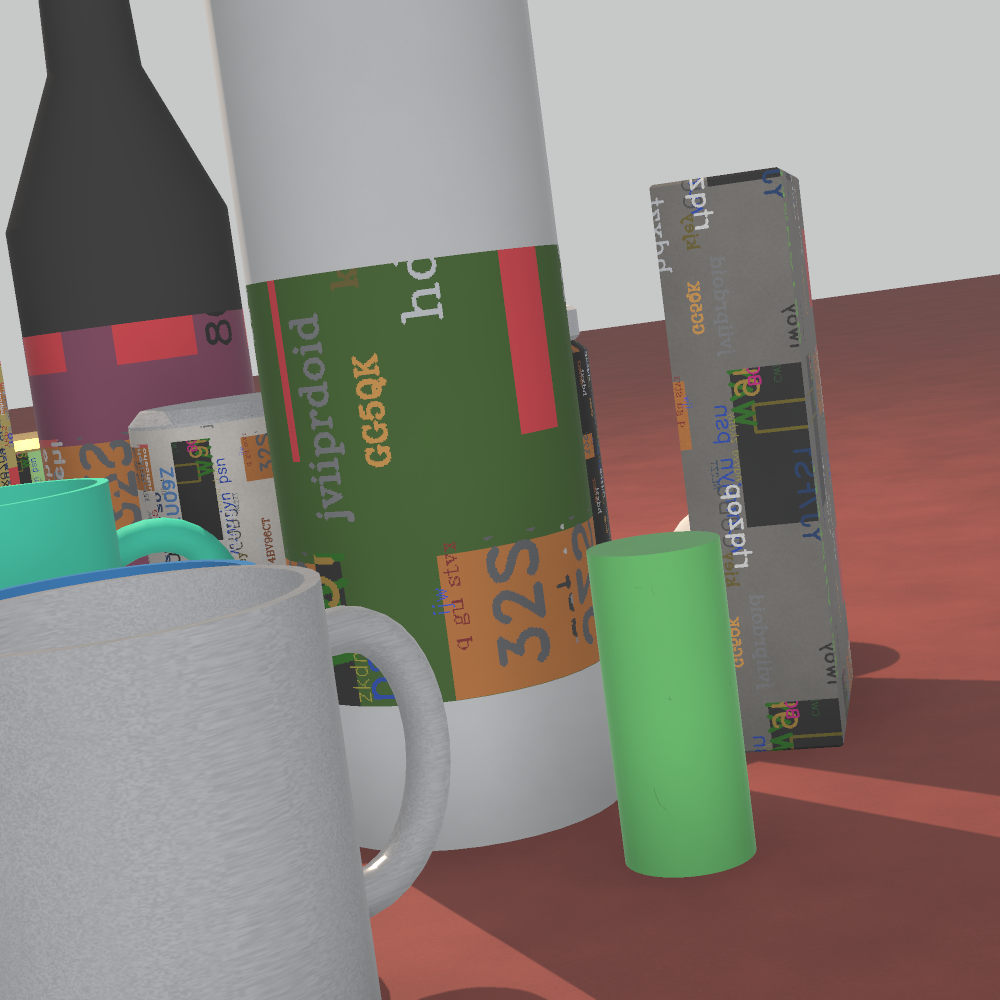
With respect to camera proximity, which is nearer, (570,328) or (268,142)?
(268,142)

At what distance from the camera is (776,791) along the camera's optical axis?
1.579 ft

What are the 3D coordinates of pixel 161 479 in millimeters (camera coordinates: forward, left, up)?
(528, 101, 6)

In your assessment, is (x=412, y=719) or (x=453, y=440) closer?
(x=412, y=719)

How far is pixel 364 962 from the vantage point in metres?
0.331

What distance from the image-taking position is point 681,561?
16.32 inches

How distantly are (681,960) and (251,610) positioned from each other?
13.1 centimetres

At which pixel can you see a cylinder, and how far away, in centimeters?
(672,703), 41.8 centimeters

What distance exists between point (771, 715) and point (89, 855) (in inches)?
10.57

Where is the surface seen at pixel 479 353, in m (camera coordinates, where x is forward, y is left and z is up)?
(0.456, 0.005, 0.038)

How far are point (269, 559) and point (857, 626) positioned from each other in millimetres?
257

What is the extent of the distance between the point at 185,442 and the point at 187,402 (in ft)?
0.180

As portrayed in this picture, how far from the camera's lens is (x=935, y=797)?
0.458 metres

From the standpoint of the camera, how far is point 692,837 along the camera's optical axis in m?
0.421

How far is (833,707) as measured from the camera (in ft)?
1.686

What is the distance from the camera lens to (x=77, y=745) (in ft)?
0.960

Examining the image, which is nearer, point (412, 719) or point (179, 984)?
point (179, 984)

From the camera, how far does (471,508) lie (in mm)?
458
